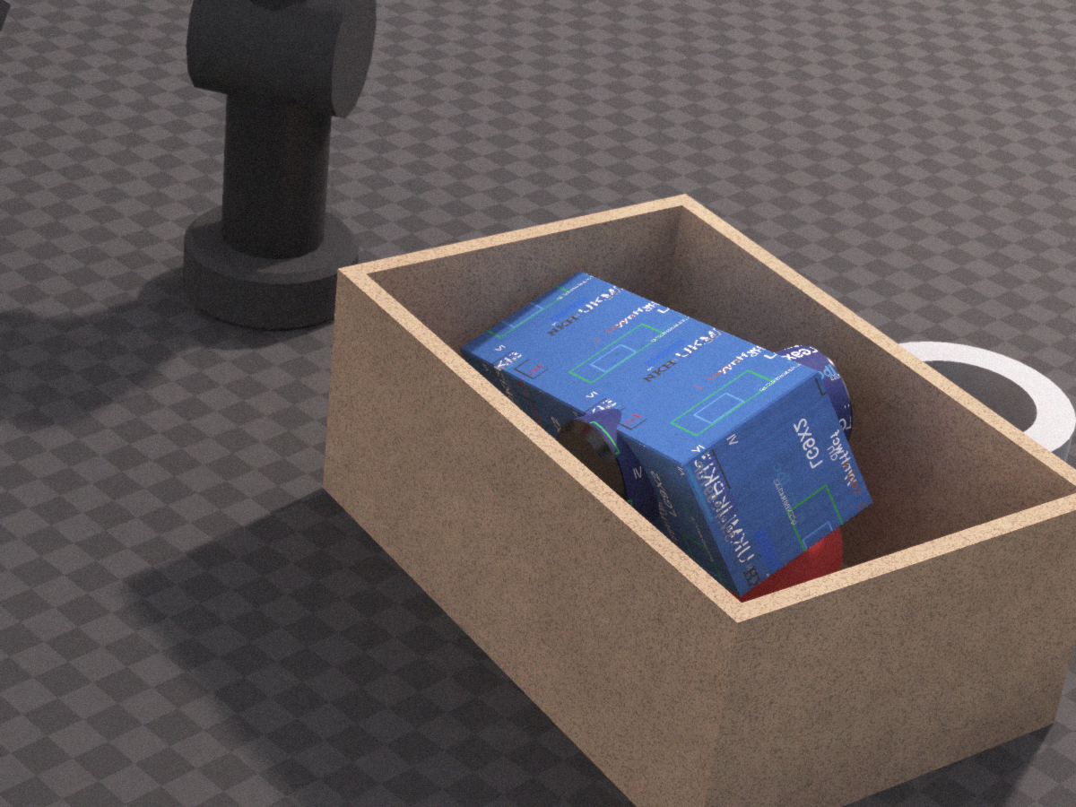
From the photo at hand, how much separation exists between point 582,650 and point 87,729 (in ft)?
0.678

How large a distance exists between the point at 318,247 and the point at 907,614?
1.521 feet

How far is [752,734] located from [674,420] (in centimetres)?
14.3

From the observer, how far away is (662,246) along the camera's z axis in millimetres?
1219

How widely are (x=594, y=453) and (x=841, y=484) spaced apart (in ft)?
0.345

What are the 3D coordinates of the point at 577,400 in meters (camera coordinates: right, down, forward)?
(0.018, -0.001, 1.077)

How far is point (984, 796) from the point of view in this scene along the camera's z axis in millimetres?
1033

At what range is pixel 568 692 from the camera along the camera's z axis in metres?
1.030

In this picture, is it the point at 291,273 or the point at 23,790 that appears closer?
the point at 23,790

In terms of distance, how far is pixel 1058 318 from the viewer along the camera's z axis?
140.9 cm

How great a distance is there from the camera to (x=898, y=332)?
1375 mm

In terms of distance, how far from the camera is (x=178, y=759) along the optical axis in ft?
3.280

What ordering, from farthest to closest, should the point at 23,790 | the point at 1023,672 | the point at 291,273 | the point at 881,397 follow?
the point at 291,273, the point at 881,397, the point at 1023,672, the point at 23,790

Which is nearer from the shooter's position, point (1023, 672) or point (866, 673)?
point (866, 673)

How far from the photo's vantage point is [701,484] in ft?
3.281

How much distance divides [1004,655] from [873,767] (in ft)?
0.244

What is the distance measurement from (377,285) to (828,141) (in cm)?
55.6

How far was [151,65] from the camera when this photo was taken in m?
1.580

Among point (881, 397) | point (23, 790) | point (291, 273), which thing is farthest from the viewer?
point (291, 273)

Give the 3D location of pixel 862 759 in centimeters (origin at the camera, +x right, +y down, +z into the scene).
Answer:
(13.3, 14.7, 100.9)

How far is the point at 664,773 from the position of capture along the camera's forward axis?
98.0 centimetres

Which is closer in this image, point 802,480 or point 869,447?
point 802,480

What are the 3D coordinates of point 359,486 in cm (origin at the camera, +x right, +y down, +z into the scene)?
(-8.4, 3.9, 115.0)
